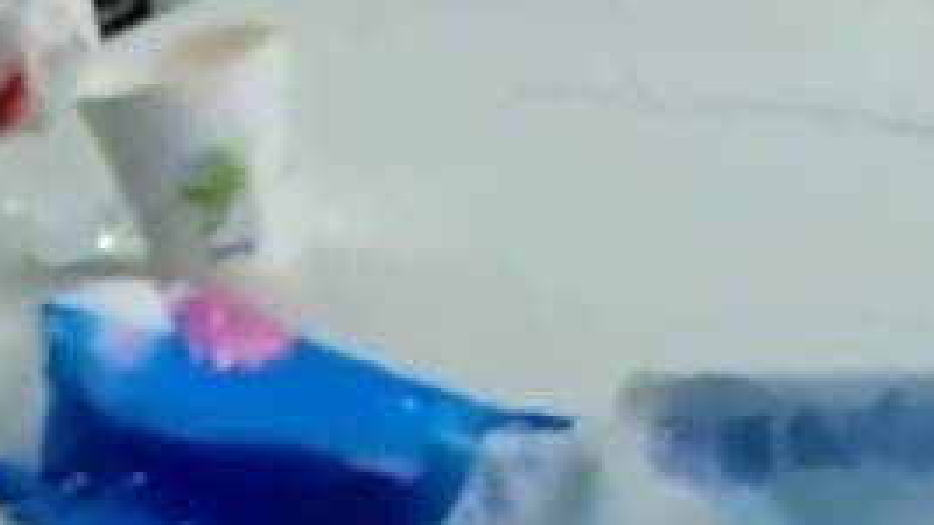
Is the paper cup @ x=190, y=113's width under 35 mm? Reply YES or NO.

NO

